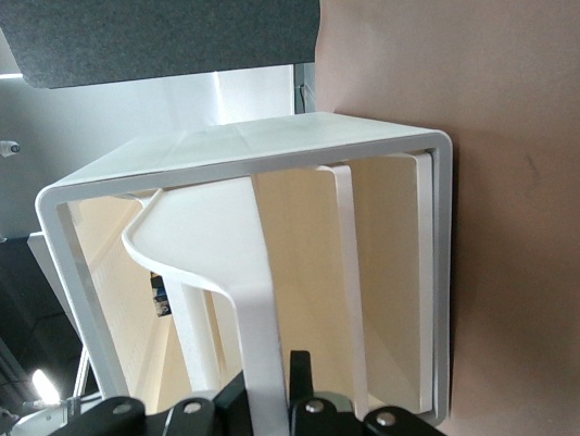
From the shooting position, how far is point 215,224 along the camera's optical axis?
18.9cm

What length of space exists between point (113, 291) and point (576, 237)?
33.2 centimetres

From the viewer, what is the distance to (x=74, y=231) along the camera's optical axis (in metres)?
0.299

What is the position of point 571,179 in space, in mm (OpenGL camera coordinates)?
(147, 20, -213)

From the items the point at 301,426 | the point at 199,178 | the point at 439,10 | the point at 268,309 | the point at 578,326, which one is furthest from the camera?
the point at 439,10

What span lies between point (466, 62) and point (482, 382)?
0.243 m

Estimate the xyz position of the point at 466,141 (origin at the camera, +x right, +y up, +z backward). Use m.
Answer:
(0.129, 0.055, -0.303)

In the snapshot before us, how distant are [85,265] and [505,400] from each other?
32.2 centimetres

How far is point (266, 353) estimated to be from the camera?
12.9 centimetres

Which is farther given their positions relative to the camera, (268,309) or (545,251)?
(545,251)

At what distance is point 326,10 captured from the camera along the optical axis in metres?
0.601

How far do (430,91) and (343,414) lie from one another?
29.4cm

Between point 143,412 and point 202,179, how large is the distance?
0.189m

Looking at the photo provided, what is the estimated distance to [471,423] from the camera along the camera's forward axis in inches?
13.85

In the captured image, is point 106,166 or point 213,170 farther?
point 106,166

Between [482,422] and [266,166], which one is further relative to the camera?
[482,422]

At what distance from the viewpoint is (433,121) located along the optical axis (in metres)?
0.345

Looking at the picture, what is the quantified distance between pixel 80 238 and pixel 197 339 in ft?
0.367

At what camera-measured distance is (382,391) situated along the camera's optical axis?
0.427 meters

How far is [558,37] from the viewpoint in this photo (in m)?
0.209

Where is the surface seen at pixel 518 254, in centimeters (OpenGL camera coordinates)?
(14.6, -2.4, -26.3)

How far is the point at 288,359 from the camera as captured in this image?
1.534 feet

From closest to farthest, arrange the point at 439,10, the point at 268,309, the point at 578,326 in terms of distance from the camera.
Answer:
1. the point at 268,309
2. the point at 578,326
3. the point at 439,10
